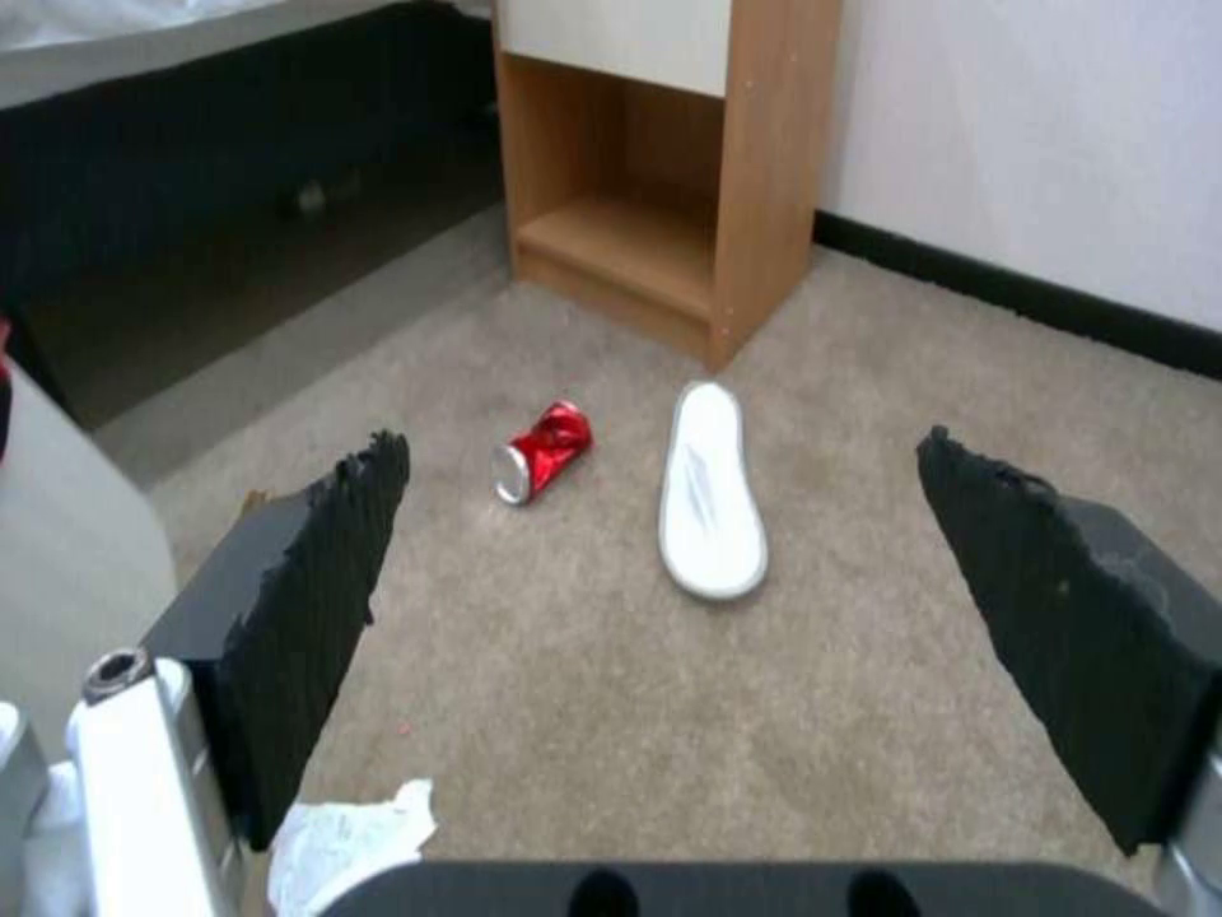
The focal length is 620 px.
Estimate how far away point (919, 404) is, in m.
0.801
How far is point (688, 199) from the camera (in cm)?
106.9
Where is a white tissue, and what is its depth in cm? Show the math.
Pixel: (343, 834)
Opposite edges: (269, 867), (434, 834)
Apparent size = √((434 - 269)² + (867 - 834)²) = 168 px
True size ≈ 11.6 cm
Distance from the camera = focal length · true size / apparent size = 620 · 11.6 / 168 = 42.8 cm
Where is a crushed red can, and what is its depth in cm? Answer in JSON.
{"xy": [545, 450], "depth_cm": 70.4}
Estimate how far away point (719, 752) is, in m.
0.510
